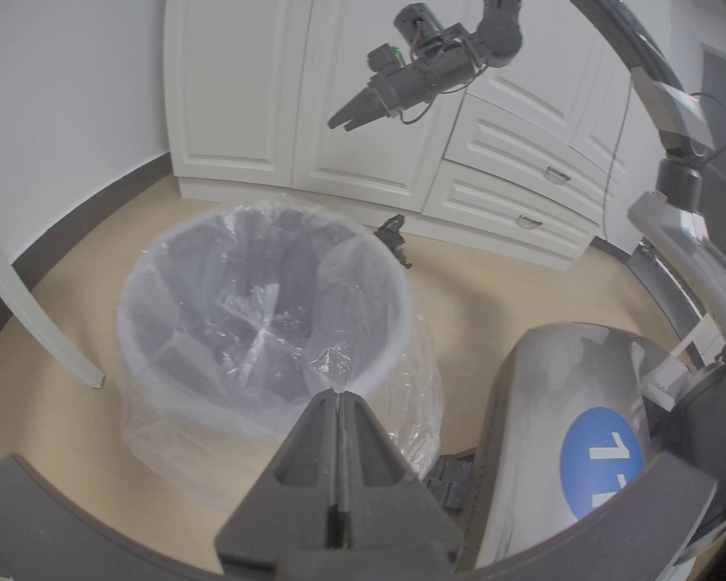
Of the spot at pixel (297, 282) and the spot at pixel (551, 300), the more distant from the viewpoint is the spot at pixel (551, 300).
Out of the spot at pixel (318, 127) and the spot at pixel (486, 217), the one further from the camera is the spot at pixel (486, 217).
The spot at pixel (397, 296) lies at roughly 7.5in from the camera.
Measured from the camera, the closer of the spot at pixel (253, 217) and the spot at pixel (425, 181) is the spot at pixel (253, 217).
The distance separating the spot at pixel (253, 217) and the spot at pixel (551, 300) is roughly 36.7in.
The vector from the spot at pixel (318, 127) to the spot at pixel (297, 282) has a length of 18.3in.
